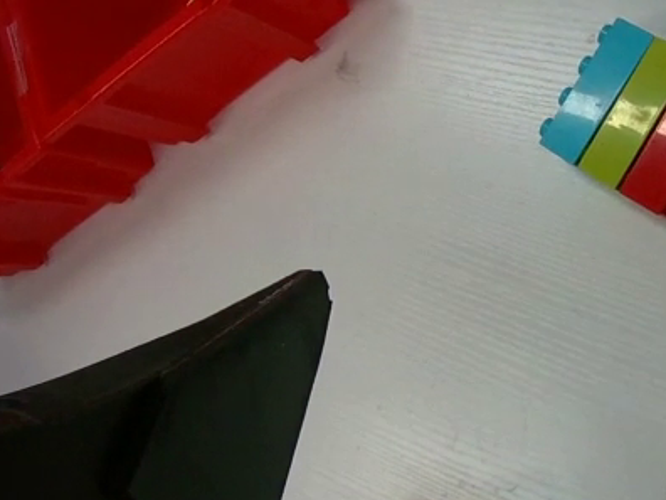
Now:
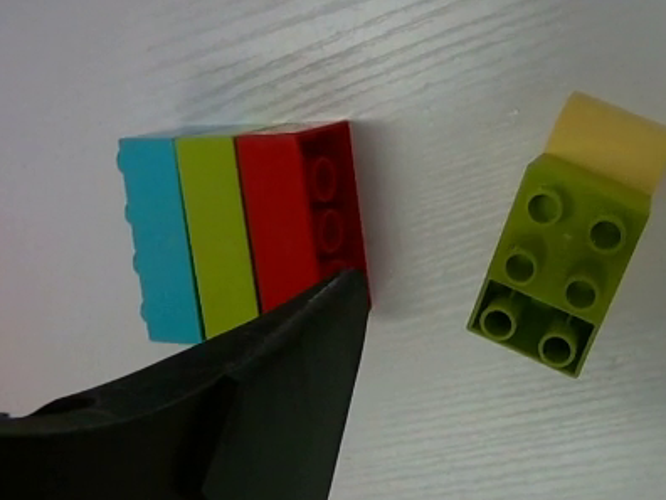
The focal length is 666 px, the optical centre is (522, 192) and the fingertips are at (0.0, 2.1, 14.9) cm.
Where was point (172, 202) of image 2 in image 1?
[619, 76]
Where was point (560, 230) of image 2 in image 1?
out of view
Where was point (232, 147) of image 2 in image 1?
out of view
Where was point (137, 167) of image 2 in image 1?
[614, 40]
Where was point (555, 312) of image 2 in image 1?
out of view
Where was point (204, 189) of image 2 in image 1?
[650, 77]
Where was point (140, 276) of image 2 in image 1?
[560, 106]
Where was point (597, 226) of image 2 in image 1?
out of view
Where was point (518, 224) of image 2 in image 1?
out of view
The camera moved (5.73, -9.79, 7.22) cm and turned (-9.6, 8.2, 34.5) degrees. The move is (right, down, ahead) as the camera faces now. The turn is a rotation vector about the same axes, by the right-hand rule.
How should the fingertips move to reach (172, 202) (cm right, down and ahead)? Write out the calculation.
Match in image 1: (619, 76)
Lens distortion: small
Without the rotation = (619, 76) rotated by (9.6, -8.2, -34.5) degrees = (411, -45)
Shift in y = -45 - 202 = -247 px
Pixels from centre = -45 - 192 = -237 px
Depth = (focal length * move down - pixels from centre * move ahead) / shift = (666 * (-9.79) - (-237) * 7.22) / (-247) = (-6520.14 - (-1711.14)) / (-247) = -4809 / (-247) = 19.5 cm
Right of the camera ≈ -10.4 cm
Down from the camera ≈ 0.3 cm
Offset = (right, down, depth) - fingertips = (-10.4, 0.3, 19.5) - (0.0, 2.1, 14.9) = (-10.4, -1.8, 4.6) cm
Between the fingers? no
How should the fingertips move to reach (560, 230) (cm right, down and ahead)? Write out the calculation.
Match in image 1: out of view, so can't triangulate
Estimated depth ≈ 15.8 cm
Right of the camera = (x - centre x) * depth / focal length = (560 - 522) * 15.8 / 666 = 0.9 cm
Down from the camera = (y - centre y) * depth / focal length = (230 - 192) * 15.8 / 666 = 0.9 cm
Offset = (right, down, depth) - fingertips = (0.9, 0.9, 15.8) - (0.0, 2.1, 14.9) = (0.9, -1.2, 0.9) cm
Between the fingers? maybe
